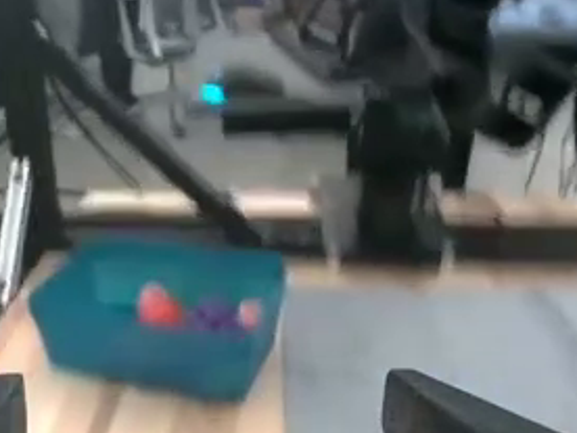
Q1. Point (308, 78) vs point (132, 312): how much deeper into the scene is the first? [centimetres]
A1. The difference in camera distance, point (308, 78) minus point (132, 312), is 52.5 centimeters.

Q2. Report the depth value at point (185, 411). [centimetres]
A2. Point (185, 411) lies at roughly 48.5 centimeters from the camera.

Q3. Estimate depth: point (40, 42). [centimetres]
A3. The distance between the camera and point (40, 42) comes out to 62.5 centimeters.

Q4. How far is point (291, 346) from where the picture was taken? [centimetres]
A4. The estimated depth of point (291, 346) from the camera is 56.9 centimeters.

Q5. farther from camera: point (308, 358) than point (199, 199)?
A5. No.

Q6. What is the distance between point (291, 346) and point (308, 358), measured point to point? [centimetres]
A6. The distance separating point (291, 346) and point (308, 358) is roughly 2.1 centimeters.

